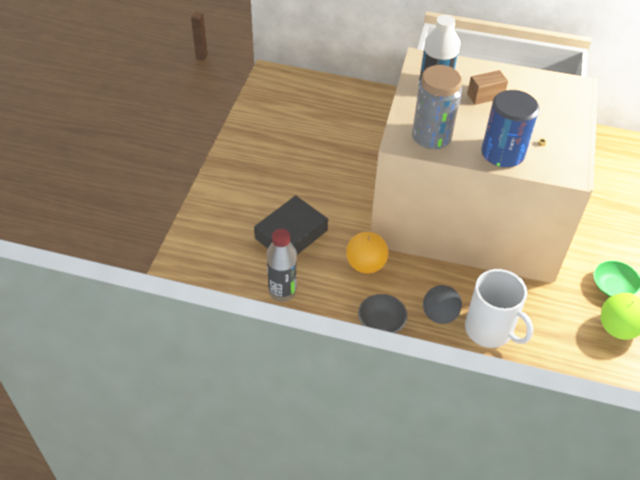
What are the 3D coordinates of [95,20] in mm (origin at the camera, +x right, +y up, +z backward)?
(-944, 923, -3375)

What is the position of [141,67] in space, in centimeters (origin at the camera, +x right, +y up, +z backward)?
(-70.8, 68.4, -318.5)

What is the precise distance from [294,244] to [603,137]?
74.5 centimetres

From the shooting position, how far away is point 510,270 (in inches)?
58.54

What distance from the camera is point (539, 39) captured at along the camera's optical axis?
5.213 feet

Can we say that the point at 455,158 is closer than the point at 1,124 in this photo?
Yes

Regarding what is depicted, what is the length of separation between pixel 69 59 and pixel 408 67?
211.7cm

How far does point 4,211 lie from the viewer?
8.827 ft

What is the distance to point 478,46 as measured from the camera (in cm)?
162.6

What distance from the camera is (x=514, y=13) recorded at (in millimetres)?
1626

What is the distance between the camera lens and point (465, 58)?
150.6cm

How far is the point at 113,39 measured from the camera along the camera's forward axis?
3.30 meters

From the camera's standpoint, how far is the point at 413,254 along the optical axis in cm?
152.0

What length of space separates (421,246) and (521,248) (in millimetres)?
182

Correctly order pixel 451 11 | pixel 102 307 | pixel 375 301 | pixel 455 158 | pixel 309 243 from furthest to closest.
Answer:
pixel 451 11 > pixel 309 243 > pixel 375 301 > pixel 455 158 > pixel 102 307

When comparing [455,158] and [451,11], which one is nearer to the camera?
[455,158]

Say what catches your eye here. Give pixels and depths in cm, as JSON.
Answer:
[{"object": "ball", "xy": [442, 304], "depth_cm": 137.4}, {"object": "block", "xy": [486, 86], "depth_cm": 139.4}]

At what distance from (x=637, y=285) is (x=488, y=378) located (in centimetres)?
83.1
